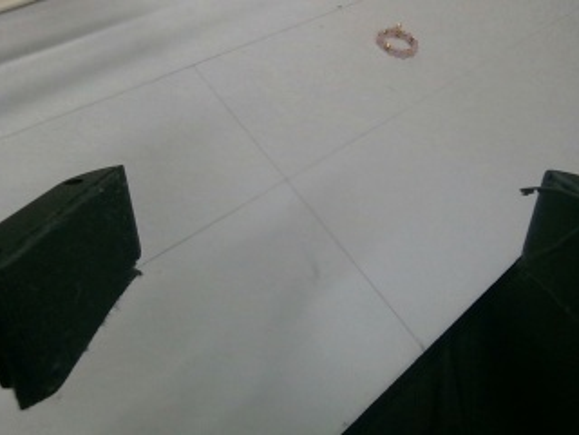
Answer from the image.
How far from the camera would you say point (x=322, y=69) is? About 9.8in.
farther from camera: point (x=558, y=89) than point (x=560, y=334)? Yes.
What's the depth to point (x=292, y=247)? About 7.5in.
Would you say point (x=360, y=151) or point (x=402, y=357) is farther from the camera? Point (x=360, y=151).
Point (x=192, y=406) — depth? About 6.1in.
